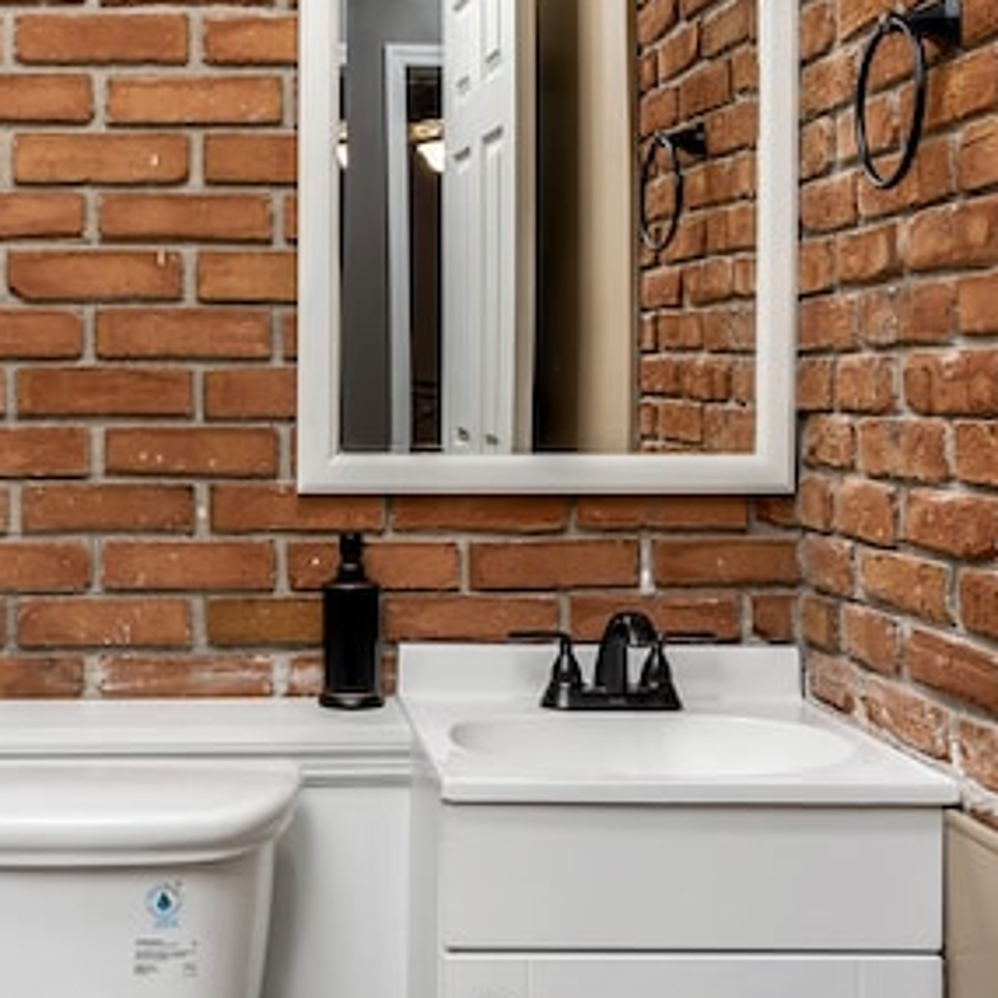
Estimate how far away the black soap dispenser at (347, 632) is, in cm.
183.8
